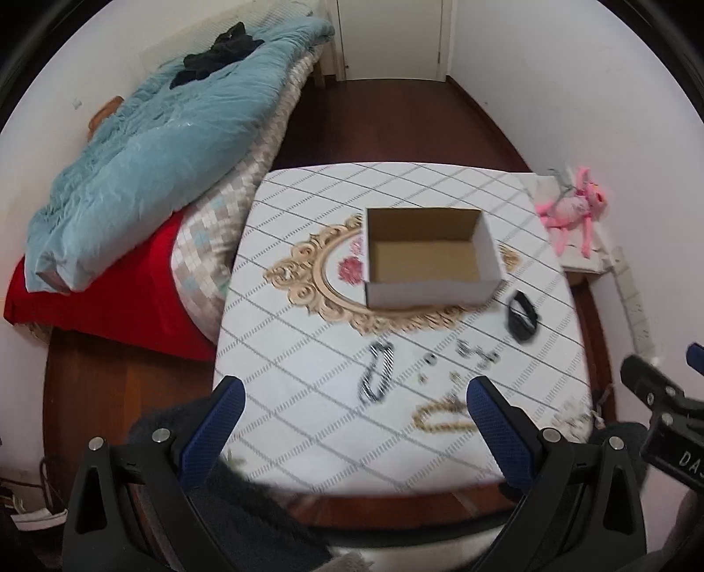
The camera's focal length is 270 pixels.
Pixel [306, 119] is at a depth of 1394 mm.
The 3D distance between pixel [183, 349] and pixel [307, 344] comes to 375 mm.
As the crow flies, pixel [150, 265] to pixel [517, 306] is 598 mm.
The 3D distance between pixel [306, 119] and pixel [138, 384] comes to 1657 mm.
